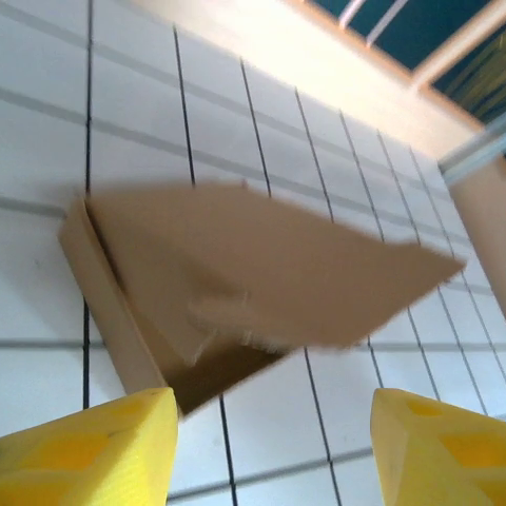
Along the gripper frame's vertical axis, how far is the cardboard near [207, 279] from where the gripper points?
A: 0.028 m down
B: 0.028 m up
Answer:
A
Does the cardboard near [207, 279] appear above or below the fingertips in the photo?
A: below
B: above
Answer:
B
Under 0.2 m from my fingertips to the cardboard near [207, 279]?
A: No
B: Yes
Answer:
B
